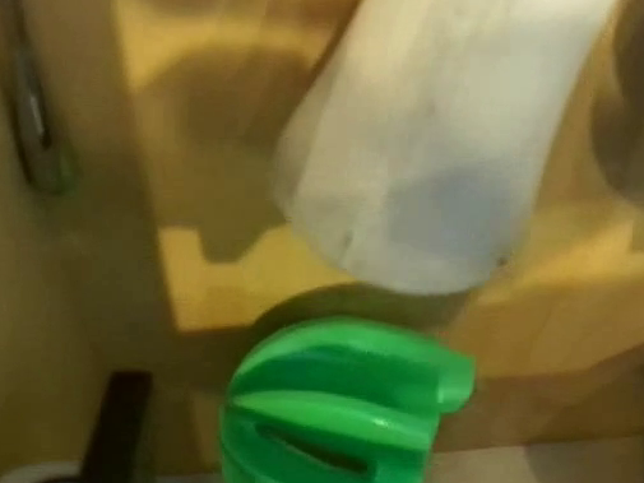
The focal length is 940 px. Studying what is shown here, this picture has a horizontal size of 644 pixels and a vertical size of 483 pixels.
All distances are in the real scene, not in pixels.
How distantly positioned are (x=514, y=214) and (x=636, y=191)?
7.2 cm

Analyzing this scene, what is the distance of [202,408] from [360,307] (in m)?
0.057

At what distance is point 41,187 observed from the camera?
0.574 ft

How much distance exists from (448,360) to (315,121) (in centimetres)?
7.8

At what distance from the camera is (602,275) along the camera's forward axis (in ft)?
0.755

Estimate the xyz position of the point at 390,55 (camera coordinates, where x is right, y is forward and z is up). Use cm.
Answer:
(0.9, 13.3, 2.6)

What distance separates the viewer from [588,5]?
4.97 inches

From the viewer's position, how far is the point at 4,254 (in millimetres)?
154

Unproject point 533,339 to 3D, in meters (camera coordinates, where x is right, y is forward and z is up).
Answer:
(0.054, 0.247, -0.026)

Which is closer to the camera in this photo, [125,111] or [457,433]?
[125,111]

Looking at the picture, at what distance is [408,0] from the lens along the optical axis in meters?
0.129

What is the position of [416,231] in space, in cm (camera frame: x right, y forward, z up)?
(1.4, 14.4, 0.1)

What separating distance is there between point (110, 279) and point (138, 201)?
0.084ft

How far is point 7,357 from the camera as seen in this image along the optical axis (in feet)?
0.489

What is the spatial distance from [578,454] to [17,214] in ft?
0.633

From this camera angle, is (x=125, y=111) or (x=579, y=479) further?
(x=579, y=479)

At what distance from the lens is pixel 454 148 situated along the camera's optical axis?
137mm

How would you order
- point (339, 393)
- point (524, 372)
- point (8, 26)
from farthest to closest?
point (524, 372) → point (339, 393) → point (8, 26)

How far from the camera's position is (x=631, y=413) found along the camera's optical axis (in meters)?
0.281

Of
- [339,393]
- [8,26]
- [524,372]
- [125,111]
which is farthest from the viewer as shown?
[524,372]

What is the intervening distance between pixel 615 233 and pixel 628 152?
1.01 inches

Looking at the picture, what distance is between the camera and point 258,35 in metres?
0.166

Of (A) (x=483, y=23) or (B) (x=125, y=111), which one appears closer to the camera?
(A) (x=483, y=23)
